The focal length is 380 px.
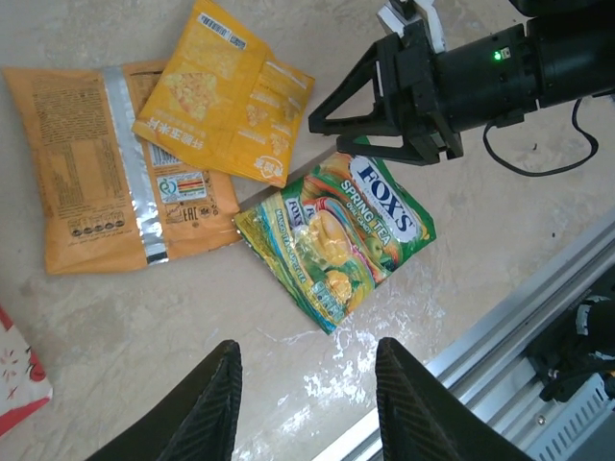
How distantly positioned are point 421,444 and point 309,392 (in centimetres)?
29.4

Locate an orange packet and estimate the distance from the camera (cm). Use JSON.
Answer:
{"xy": [96, 163], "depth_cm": 29.0}

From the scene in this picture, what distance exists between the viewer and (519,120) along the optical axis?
24.4cm

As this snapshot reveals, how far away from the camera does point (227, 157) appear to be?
0.327 meters

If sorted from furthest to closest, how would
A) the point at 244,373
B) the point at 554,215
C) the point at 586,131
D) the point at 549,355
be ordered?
the point at 586,131 → the point at 554,215 → the point at 549,355 → the point at 244,373

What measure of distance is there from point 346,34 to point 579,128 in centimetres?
34.0

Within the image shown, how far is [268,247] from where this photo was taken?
0.333m

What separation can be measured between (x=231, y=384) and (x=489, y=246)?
0.403m

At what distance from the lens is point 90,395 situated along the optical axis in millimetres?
291

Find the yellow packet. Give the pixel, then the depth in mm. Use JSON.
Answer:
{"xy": [226, 96], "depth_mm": 330}

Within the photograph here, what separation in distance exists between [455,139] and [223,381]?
9.82 inches

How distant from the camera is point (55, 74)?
296 millimetres

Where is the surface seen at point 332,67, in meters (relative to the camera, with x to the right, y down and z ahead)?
(0.032, -0.174, 0.405)

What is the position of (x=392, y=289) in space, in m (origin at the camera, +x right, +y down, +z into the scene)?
(0.090, 0.062, 0.379)

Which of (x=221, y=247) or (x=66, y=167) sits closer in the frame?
(x=66, y=167)

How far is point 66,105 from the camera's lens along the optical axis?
11.33 inches

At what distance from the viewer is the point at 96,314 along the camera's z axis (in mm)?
302

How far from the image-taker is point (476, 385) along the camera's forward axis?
1.273ft

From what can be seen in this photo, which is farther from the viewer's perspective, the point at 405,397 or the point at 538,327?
the point at 538,327
